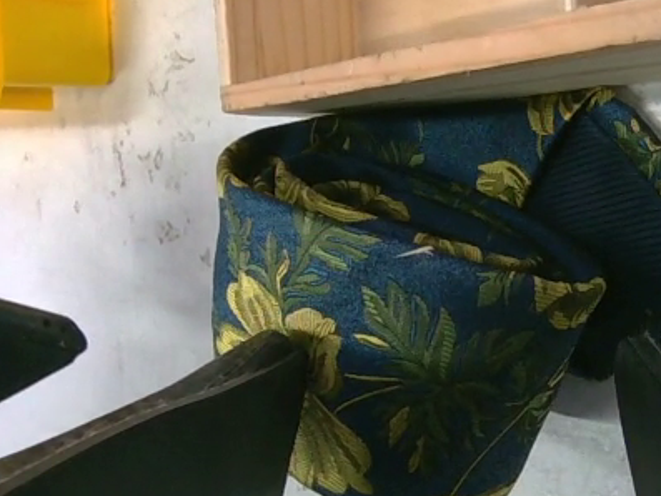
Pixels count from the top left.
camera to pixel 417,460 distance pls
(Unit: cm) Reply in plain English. 13.5 cm or so.
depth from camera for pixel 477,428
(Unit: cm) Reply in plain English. Somewhere near 13.3 cm.
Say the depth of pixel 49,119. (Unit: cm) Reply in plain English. I'd say 44.2 cm.
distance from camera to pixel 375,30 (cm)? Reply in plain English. I'd estimate 21.6 cm.
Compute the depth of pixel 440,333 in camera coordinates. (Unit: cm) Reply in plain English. Depth: 12.7 cm.
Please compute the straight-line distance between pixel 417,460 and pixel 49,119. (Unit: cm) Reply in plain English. roughly 36.9 cm
